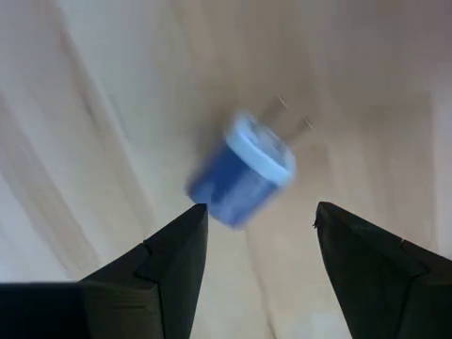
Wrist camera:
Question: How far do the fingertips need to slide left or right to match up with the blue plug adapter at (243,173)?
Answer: left by 0.010 m

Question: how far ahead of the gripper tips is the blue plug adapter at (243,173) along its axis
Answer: ~0.006 m

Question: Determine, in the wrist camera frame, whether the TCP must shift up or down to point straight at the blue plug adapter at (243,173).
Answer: up

